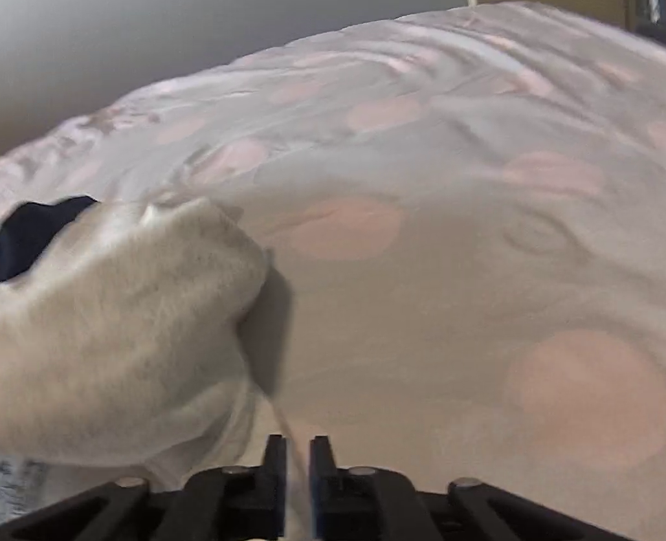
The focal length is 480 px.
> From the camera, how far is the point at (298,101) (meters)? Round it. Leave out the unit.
0.54
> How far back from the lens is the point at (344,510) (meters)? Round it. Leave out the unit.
0.08
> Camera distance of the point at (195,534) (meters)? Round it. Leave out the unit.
0.06
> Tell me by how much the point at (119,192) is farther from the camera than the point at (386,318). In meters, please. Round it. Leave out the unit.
0.23
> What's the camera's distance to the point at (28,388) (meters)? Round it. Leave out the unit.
0.13
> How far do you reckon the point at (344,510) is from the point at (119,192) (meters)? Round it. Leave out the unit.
0.47
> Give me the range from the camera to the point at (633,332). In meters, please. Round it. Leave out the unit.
0.20
